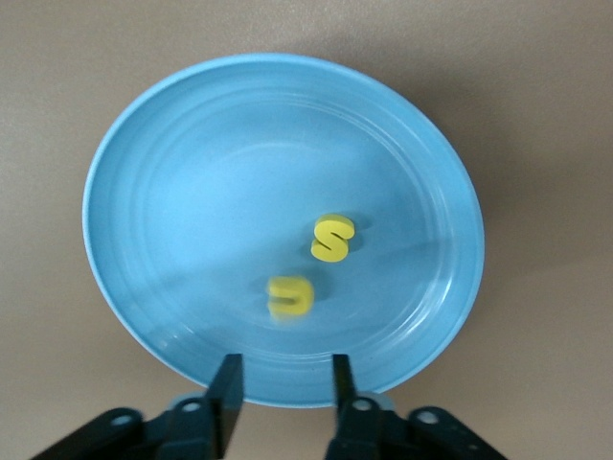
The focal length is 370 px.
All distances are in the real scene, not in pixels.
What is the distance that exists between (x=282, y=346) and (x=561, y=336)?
0.548ft

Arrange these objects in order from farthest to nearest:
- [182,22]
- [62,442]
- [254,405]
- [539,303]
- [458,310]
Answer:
1. [254,405]
2. [539,303]
3. [458,310]
4. [182,22]
5. [62,442]

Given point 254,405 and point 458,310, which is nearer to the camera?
point 458,310

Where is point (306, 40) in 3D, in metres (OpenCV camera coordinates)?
(-0.002, -0.084, 0.161)

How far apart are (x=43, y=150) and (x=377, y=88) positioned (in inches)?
6.96

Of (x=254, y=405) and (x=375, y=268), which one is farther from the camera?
(x=254, y=405)

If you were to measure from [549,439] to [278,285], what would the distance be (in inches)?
8.81

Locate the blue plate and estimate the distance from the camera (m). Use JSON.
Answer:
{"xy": [192, 172], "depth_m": 0.187}

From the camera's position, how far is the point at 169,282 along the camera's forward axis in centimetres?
21.5

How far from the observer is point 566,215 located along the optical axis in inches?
7.27

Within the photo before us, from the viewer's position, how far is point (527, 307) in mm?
211

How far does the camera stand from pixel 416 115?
147 millimetres

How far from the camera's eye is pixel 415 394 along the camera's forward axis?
0.821 ft

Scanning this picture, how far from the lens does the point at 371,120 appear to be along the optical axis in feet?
0.524

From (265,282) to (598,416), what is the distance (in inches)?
9.32

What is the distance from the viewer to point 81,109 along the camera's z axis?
18.4 cm

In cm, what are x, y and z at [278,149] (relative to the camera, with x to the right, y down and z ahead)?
(-1.5, -4.1, 17.8)

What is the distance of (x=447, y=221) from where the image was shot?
0.571 feet
